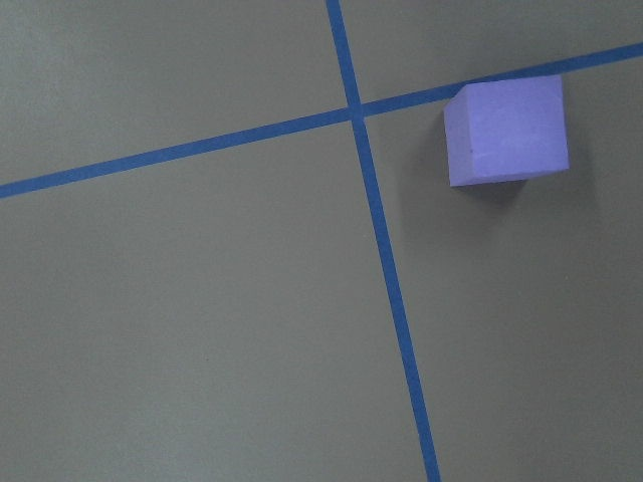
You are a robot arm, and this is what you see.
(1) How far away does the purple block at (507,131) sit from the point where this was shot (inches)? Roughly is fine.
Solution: 12 inches
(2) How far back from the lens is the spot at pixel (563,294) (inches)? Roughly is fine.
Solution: 14 inches
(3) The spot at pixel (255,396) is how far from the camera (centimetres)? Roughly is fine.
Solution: 37 centimetres
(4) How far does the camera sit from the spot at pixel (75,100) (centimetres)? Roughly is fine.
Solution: 36 centimetres
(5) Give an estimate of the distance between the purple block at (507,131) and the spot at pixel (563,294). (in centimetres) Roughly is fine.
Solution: 15 centimetres
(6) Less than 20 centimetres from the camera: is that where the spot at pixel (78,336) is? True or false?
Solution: false
